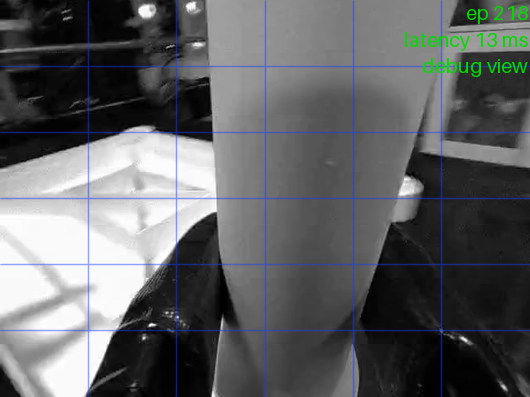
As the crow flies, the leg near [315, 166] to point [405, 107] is 0.02m.
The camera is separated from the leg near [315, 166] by 0.06m.
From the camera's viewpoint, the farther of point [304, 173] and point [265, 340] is point [265, 340].
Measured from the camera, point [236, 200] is 0.07m away.
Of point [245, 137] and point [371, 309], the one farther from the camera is point [371, 309].
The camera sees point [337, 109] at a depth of 0.05m.
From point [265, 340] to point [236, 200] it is 0.04m.
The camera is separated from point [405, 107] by 0.06m.
